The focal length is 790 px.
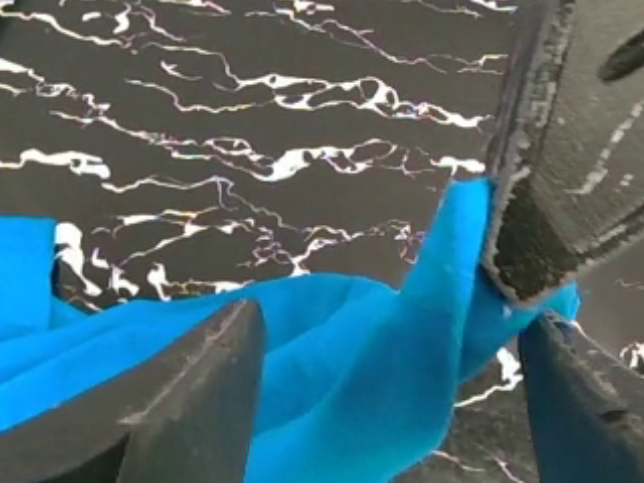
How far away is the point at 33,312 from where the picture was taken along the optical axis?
0.42 meters

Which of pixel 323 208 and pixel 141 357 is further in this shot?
pixel 323 208

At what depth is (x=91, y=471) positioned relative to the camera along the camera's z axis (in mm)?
75

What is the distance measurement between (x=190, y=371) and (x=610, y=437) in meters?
0.06

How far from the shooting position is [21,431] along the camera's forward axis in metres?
0.09

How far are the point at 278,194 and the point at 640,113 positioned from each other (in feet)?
1.23

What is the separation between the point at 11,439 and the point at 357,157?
1.332 feet

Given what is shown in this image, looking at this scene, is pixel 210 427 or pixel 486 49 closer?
pixel 210 427

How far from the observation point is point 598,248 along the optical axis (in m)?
0.11

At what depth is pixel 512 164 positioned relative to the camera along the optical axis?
0.11 metres

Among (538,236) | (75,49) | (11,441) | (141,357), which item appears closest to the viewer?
(11,441)

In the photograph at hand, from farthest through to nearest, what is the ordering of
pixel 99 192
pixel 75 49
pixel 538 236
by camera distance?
pixel 75 49 → pixel 99 192 → pixel 538 236

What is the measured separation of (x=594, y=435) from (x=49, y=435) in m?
0.07

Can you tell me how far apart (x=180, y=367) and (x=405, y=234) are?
356 mm

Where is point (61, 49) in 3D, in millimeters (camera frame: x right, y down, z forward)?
(-163, -121, 510)

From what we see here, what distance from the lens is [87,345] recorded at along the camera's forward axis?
1.319 feet

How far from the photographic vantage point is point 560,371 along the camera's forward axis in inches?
4.63

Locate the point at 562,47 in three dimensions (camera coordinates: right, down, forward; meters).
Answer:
(0.031, -0.025, 0.097)

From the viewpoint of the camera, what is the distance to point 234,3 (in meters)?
0.53

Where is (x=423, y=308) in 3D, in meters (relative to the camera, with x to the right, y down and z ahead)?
(0.016, 0.011, 0.125)

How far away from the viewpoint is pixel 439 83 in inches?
20.16

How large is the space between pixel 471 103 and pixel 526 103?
1.362 ft

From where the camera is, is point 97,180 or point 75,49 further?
point 75,49
